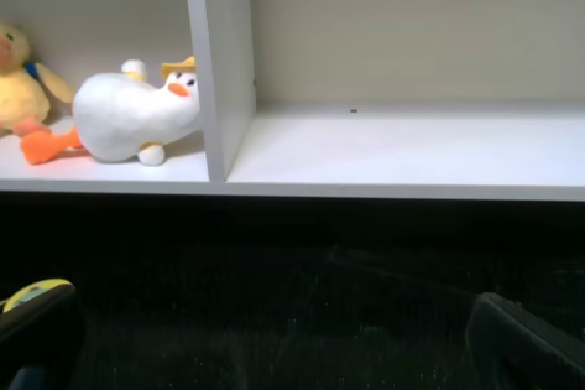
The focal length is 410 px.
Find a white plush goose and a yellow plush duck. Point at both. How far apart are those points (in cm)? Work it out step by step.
White plush goose: pixel (136, 115), depth ~ 32.7 cm
Yellow plush duck: pixel (0, 83), depth ~ 39.4 cm
Gap in the image plane ~ 16.3 cm
Depth gap = 39.4 - 32.7 = 6.7 cm
Total distance = sqrt(gap in the image plane**2 + depth gap**2) = sqrt(16.3**2 + 6.7**2) = 17.6 cm
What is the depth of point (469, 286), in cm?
33.3
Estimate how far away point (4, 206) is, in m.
0.496
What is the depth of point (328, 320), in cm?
31.2
